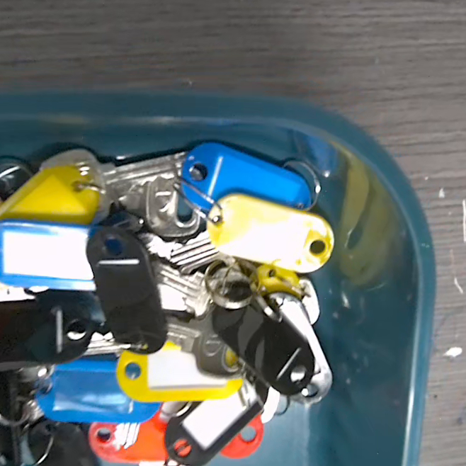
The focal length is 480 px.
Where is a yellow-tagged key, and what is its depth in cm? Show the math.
Pixel: (257, 231)
Edges: (208, 217), (331, 251)
Apparent span = sqrt((331 - 208)**2 + (251 - 217)**2) = 128 px
Physical span ~ 4.7 cm
Depth = focal length * physical span / apparent span = 480 * 4.7 / 128 = 17.6 cm
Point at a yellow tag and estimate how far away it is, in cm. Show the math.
Pixel: (163, 375)
Edges: (180, 348), (180, 401)
Apparent span = 401 - 348 = 53 px
Physical span ~ 1.9 cm
Depth = focal length * physical span / apparent span = 480 * 1.9 / 53 = 17.2 cm
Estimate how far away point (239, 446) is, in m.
0.198
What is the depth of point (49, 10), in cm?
15.4
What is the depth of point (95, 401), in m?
0.175
